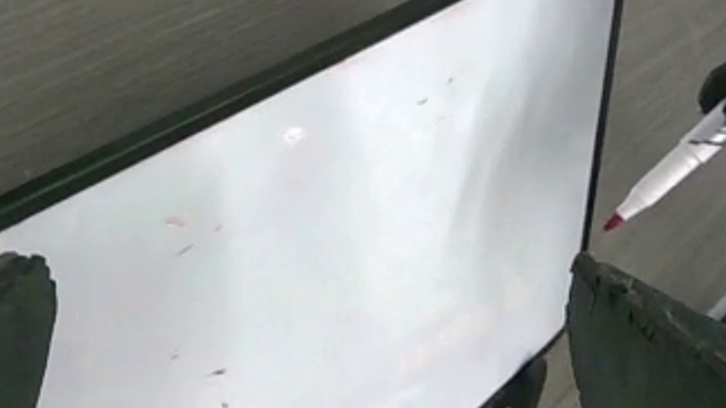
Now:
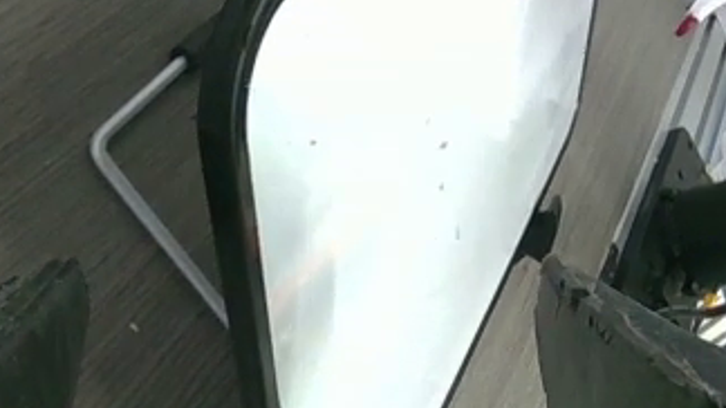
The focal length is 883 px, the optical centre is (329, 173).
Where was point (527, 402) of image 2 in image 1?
out of view
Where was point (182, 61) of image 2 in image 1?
hidden
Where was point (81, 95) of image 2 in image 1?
hidden
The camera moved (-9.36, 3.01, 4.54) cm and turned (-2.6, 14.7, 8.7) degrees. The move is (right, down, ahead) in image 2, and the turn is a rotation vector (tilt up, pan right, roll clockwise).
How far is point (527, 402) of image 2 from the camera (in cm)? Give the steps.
In image 1: out of view, so can't triangulate
Estimated depth ≈ 39.7 cm
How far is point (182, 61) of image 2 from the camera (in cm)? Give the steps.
In image 1: hidden, so can't triangulate
Estimated depth ≈ 29.5 cm
